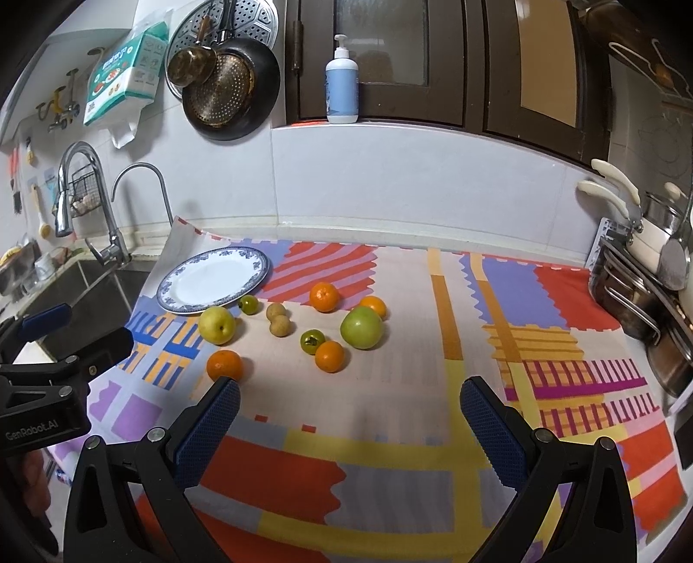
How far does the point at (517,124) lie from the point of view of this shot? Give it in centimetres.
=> 38.4 cm
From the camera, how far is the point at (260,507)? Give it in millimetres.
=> 162 mm
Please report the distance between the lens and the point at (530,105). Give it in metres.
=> 0.349 m
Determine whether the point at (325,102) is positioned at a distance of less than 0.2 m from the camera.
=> No
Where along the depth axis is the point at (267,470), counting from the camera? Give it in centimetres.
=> 19.3 cm
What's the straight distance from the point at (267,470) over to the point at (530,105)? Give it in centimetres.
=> 73.0 cm
